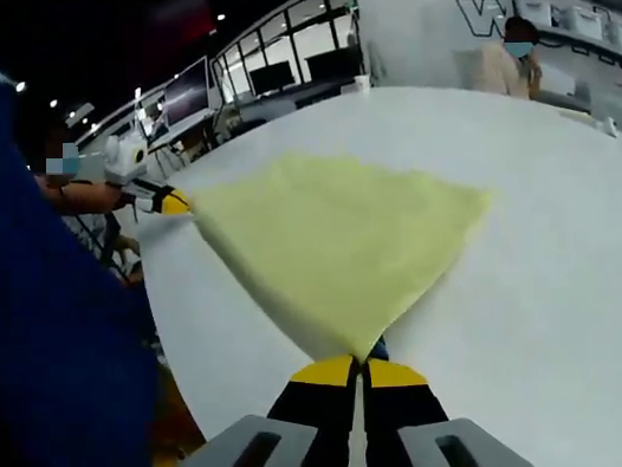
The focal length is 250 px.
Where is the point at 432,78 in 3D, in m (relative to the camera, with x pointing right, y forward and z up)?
(1.164, 2.004, 1.621)

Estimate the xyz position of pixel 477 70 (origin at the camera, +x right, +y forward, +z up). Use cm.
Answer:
(87.7, 96.0, 94.7)

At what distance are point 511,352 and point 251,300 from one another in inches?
8.06

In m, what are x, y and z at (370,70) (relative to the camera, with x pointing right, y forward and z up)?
(0.568, 2.237, 1.764)

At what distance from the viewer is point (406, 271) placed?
0.178 m

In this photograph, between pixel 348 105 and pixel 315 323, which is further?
pixel 348 105

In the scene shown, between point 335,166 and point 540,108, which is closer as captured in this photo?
point 335,166

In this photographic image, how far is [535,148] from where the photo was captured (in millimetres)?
291

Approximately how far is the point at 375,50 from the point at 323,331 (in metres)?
2.918

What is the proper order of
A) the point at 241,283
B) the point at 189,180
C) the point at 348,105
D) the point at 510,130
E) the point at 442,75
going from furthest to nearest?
the point at 442,75 > the point at 348,105 > the point at 189,180 > the point at 510,130 > the point at 241,283

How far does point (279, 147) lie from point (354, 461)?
0.582m

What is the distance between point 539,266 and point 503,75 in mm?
1442

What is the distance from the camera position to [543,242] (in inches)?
6.13

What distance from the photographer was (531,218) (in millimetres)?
182

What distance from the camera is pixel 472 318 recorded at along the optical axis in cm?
13.6

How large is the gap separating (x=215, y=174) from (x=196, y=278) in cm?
36.7

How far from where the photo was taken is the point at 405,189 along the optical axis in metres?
0.270

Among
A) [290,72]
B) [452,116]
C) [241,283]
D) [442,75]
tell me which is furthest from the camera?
[290,72]

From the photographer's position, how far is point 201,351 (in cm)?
18.1

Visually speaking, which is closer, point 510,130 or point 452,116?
point 510,130

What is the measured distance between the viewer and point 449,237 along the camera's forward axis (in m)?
0.194

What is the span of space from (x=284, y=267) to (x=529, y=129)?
0.573 m

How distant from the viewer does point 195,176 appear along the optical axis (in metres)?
0.617
